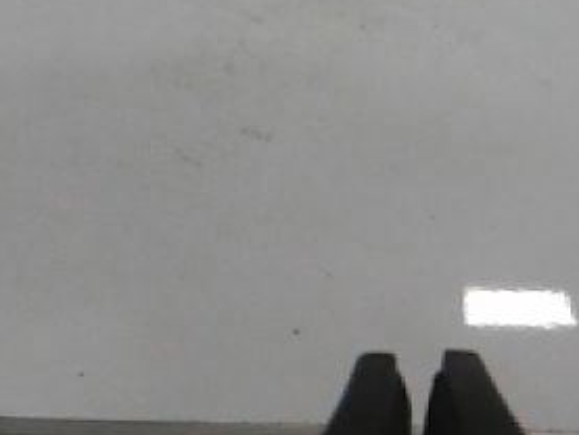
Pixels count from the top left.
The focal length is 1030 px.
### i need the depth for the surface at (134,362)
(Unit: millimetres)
It's about 182 mm away.

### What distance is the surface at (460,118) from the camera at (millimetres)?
I'd estimate 173 mm.

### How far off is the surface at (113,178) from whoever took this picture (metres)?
That's 0.18 m.

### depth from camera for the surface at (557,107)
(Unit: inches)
It's roughly 7 in from the lens.

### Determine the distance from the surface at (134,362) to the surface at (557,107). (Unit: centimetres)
About 8 cm.

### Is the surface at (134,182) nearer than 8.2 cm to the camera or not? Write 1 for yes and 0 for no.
0

